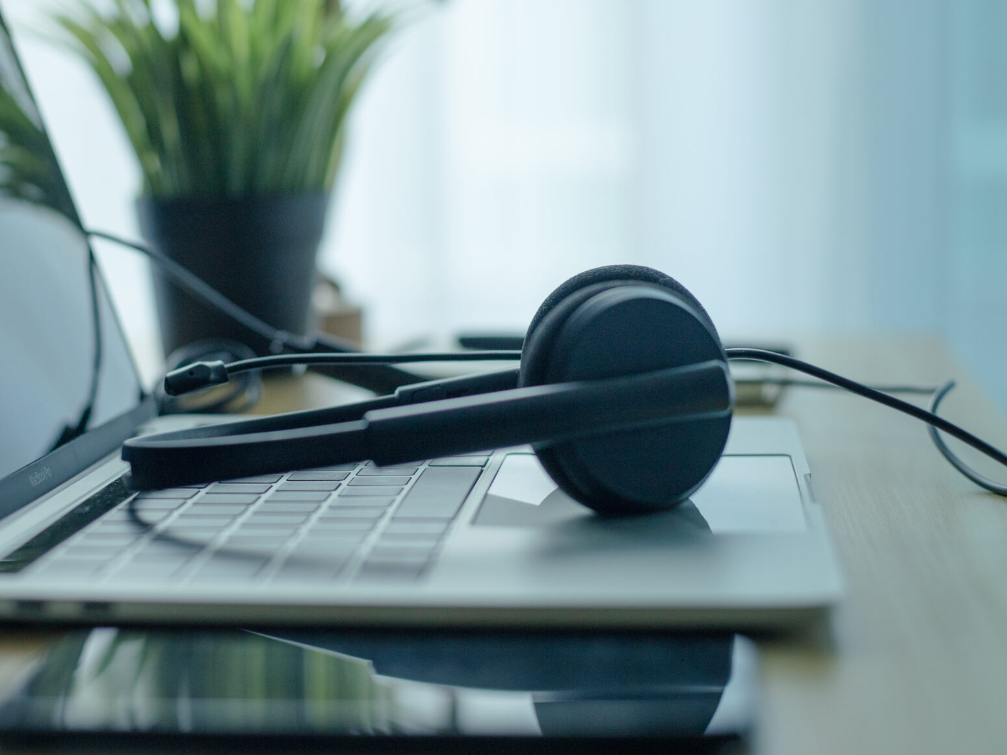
Question: Verify: the laptop trackpad located at (714,502) has smaller depth from the camera than the potted plant located at (231,114).
A. Yes
B. No
Answer: A

Question: Which is closest to the camera between the black headset located at (561,399) and the black plant pot located at (236,261)?
A. the black plant pot
B. the black headset
Answer: B

Question: what is distance between the laptop keyboard located at (260,530) and the black headset located at (561,399)
A. 149 millimeters
B. 80 millimeters
Answer: B

